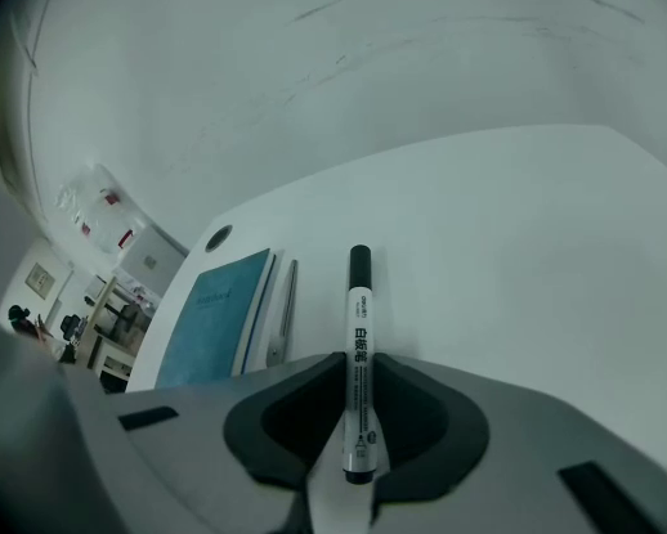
What's the length of the vector from the marker at column 358, row 340 to the notebook at column 211, row 318?
about 16.0 centimetres

Is the notebook at column 211, row 318 nearer to the point the photo was taken from than the marker at column 358, row 340?
nope

From this vantage point, how far off is point column 340, row 260?
about 17.5 centimetres

Taking point column 397, row 371 as the reference, how far behind it is point column 280, row 82 in depth?
about 27.0 centimetres

So which is further, point column 519, row 317 or point column 377, row 219?
point column 377, row 219

distance from point column 520, row 286 to point column 280, row 82?
about 58.4 centimetres

camera to point column 520, row 286 distance pls
about 9.1 centimetres

